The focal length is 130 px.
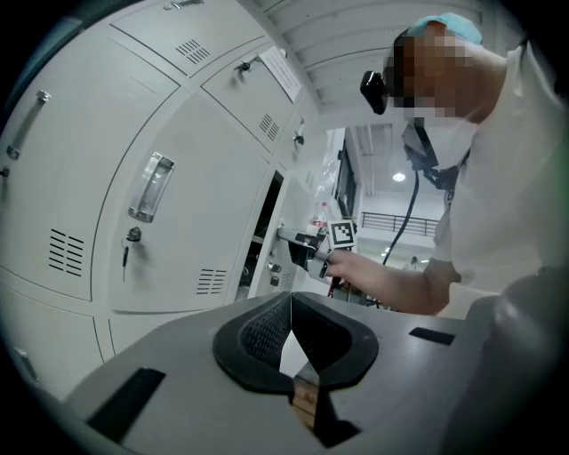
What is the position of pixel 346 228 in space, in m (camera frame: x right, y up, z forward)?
(0.140, -0.005, 0.306)

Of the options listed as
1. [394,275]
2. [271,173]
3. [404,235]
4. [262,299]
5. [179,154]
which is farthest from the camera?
[404,235]

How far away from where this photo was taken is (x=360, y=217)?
5.465m

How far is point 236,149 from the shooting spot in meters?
0.286

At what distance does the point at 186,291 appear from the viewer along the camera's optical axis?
8.91 inches

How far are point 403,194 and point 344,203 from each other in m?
3.757

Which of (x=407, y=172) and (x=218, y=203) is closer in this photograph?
(x=218, y=203)

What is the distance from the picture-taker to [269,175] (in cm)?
38.7

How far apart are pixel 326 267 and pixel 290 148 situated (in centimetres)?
41.6

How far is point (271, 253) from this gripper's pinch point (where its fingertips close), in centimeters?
24.6

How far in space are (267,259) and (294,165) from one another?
14.20 inches

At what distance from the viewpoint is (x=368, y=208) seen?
5.514 m

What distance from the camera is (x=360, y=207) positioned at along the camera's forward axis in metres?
5.221

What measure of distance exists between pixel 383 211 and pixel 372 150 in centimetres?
271.8

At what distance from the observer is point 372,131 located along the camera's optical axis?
10.538 feet

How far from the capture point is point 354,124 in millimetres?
1220

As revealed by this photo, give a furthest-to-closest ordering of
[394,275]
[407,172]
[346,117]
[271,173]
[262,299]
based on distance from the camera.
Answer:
1. [407,172]
2. [346,117]
3. [271,173]
4. [394,275]
5. [262,299]

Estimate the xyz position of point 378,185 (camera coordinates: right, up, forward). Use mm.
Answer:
(4011, 1836, 5160)

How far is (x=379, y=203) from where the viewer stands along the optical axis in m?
5.305

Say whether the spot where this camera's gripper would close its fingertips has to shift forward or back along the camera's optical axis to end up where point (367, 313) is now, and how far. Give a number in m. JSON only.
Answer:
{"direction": "back", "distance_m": 0.044}

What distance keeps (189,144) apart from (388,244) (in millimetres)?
6416

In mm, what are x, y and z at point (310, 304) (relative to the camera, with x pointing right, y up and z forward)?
(17, -57, 89)

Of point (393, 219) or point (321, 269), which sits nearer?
point (321, 269)

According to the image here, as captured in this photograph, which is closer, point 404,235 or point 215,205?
point 215,205

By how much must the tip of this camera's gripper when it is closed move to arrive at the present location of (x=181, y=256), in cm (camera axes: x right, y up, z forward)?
(-21.4, -0.5, 10.9)

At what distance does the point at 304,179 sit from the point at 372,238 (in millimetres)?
5869

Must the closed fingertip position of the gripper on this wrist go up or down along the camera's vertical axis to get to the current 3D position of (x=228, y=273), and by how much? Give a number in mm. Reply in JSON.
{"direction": "down", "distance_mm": 64}
